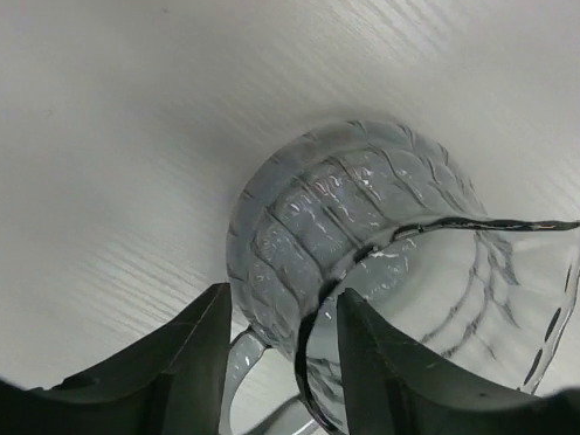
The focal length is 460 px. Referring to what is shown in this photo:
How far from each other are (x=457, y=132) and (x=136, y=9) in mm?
144

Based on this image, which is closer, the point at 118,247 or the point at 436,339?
the point at 118,247

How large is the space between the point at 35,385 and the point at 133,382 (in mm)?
178

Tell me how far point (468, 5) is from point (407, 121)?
5.2cm

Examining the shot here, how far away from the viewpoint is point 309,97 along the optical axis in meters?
0.194

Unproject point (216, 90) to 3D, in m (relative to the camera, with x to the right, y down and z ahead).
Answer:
(-0.030, -0.051, 0.188)

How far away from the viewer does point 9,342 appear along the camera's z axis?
0.203 meters

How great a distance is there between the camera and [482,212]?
0.715 feet

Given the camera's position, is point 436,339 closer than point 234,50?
No

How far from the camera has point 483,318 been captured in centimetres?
23.5

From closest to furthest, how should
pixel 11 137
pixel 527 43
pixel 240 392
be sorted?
pixel 11 137, pixel 527 43, pixel 240 392

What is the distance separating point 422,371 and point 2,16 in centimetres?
18.8

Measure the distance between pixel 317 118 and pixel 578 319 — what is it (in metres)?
0.182

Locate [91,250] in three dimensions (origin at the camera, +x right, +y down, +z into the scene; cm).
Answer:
(-8.7, 1.5, 19.7)

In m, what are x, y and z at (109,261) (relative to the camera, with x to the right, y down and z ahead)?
(-0.080, 0.020, 0.200)

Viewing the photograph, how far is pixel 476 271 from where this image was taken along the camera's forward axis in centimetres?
22.9

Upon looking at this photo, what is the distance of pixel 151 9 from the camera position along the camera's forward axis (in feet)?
0.578

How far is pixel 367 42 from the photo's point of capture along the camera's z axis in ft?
0.629

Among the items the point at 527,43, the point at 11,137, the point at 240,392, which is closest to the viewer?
the point at 11,137

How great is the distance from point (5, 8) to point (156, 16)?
55 millimetres

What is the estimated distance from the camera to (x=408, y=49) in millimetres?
195

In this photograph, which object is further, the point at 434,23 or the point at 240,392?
the point at 240,392

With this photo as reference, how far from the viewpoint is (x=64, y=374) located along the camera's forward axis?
21.1 centimetres
